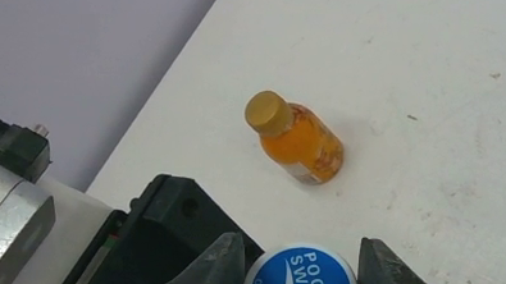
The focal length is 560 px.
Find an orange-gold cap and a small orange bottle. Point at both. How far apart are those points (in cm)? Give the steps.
Orange-gold cap: pixel (268, 113), depth ≈ 52.2 cm
Small orange bottle: pixel (301, 145), depth ≈ 54.9 cm
Offset across the image ≈ 4.2 cm
Depth offset = 54.9 − 52.2 = 2.7 cm
Total distance = √(offset across the image² + depth offset²) = √(4.2² + 2.7²) = 5.0 cm
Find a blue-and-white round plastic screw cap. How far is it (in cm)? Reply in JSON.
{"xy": [301, 280], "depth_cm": 13.8}
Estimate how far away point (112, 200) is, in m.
0.756
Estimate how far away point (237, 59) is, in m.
0.753
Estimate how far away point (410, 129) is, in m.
0.581
